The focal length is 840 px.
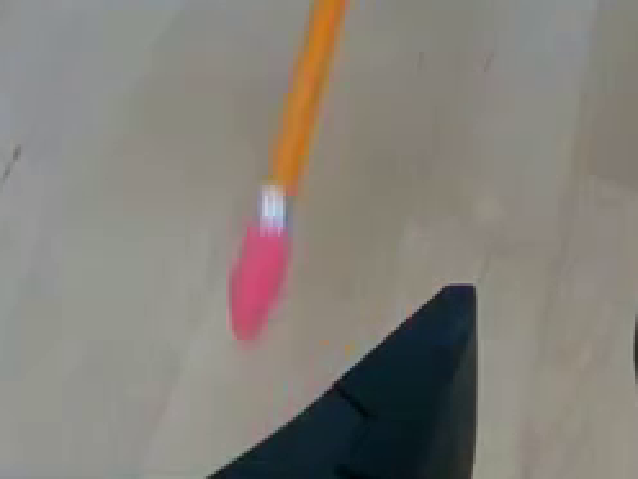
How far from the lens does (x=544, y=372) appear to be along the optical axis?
0.805ft

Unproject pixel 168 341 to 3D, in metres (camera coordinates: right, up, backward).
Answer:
(-0.039, -0.027, -0.239)

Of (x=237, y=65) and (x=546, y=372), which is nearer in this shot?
(x=546, y=372)

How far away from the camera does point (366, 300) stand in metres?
0.25

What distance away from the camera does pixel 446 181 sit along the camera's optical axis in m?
0.27

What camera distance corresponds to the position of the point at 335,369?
24.0cm

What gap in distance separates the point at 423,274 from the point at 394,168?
1.48 inches

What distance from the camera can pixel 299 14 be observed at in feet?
0.96

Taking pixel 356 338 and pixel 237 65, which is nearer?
pixel 356 338

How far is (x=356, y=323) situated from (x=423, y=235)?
0.04 meters

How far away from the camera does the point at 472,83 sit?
28.9 centimetres

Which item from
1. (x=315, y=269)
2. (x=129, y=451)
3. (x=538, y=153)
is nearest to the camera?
(x=129, y=451)

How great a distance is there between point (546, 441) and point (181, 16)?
0.591ft

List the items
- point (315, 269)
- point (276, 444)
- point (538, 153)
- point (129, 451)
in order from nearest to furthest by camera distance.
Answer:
point (276, 444) → point (129, 451) → point (315, 269) → point (538, 153)

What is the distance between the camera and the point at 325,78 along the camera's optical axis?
283mm

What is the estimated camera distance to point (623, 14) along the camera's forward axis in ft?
1.03

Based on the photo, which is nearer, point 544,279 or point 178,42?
point 544,279

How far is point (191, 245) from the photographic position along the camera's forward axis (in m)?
0.25

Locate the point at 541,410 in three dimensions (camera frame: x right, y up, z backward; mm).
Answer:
(66, -50, -240)

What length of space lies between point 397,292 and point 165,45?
0.11 meters

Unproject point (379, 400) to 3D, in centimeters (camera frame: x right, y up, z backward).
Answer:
(0.6, -1.4, -7.5)

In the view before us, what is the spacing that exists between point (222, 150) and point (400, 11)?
0.09m

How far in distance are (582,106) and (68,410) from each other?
192 millimetres
